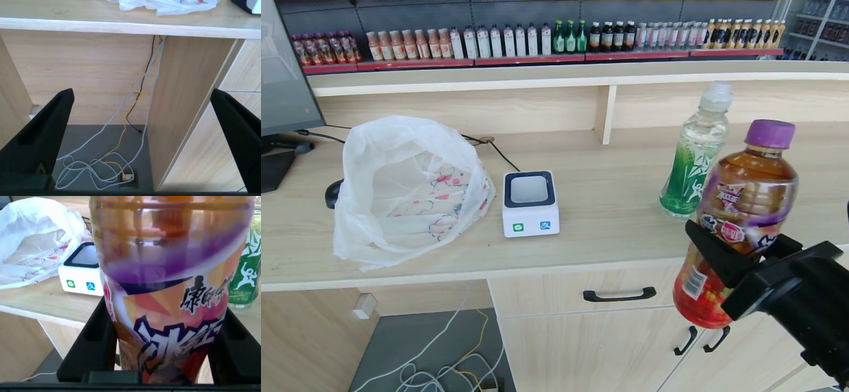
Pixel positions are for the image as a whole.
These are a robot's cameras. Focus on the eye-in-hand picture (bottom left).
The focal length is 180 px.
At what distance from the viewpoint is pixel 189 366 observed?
3.41 inches

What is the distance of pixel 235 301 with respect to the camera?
262 millimetres

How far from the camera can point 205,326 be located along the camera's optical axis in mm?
76

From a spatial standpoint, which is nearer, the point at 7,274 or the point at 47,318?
the point at 47,318

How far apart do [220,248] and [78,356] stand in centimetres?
6.8

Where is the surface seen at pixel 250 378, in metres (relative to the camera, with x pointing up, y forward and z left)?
(-0.030, 0.061, -0.043)

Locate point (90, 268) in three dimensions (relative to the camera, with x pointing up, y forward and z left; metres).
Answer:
(0.047, 0.338, 0.074)

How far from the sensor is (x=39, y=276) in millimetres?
430

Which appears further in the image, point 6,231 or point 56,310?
point 6,231

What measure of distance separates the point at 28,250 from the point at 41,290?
276 millimetres

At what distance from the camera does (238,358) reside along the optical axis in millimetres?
67

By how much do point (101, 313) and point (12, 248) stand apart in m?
0.60

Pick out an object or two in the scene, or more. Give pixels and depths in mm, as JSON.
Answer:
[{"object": "printed label", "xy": [190, 304], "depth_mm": 69}]

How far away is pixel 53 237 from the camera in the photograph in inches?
25.18

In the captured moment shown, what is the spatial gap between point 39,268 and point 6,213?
8.83 inches

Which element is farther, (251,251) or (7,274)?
(7,274)

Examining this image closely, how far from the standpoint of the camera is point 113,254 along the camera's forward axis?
0.07m

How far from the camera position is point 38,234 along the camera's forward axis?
0.64 meters
